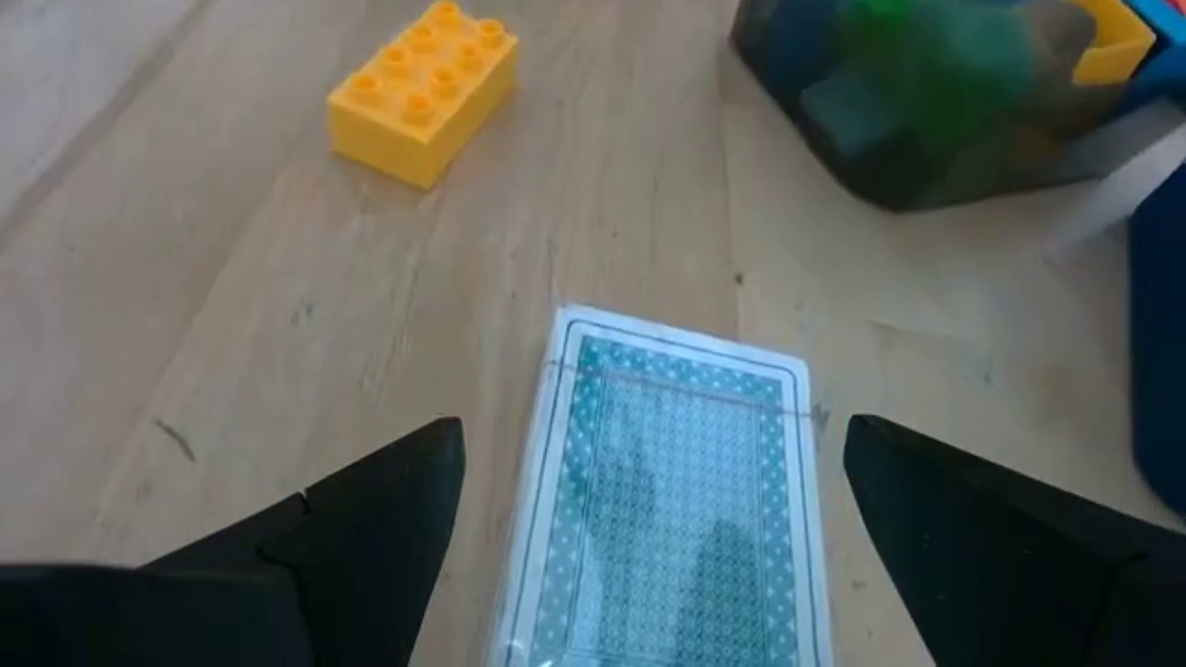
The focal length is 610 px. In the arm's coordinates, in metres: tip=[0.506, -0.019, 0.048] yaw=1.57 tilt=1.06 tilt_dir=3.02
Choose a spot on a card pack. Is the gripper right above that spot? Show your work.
Card pack: at (677, 491)
Where the gripper would land: (608, 517)
Error right in the image: about 0.017 m
Error up in the image: about 0.007 m
Image right, in the arm's axes = (cos(yaw), sin(yaw)) = (cos(1.57), sin(1.57)) = (0.001, 1.000)
Image up, in the arm's axes = (-sin(yaw), cos(yaw)) = (-1.000, 0.001)
Move = error right * image right + error up * image up = 0.017 * (0.001, 1.000) + 0.007 * (-1.000, 0.001) = (-0.007, 0.017) m
New position = tip + move = (0.506, -0.019) + (-0.007, 0.017) = (0.499, -0.002) m
Length of the move = sqrt((-0.007)^2 + 0.017^2) = 0.018 m
Lined up (within 0.02 m)? 0.018 < 0.02, so yes
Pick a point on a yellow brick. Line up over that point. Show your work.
Yellow brick: at (425, 91)
Where the gripper would land: (608, 517)
Error right in the image: about -0.061 m
Error up in the image: about 0.113 m
Image right, in the arm's axes = (cos(yaw), sin(yaw)) = (cos(1.57), sin(1.57)) = (0.001, 1.000)
Image up, in the arm's axes = (-sin(yaw), cos(yaw)) = (-1.000, 0.001)
Move = error right * image right + error up * image up = -0.061 * (0.001, 1.000) + 0.113 * (-1.000, 0.001) = (-0.113, -0.061) m
New position = tip + move = (0.506, -0.019) + (-0.113, -0.061) = (0.393, -0.080) m
Length of the move = sqrt((-0.113)^2 + (-0.061)^2) = 0.128 m
Already lined up (within 0.02 m)? 0.128 >= 0.02, so no
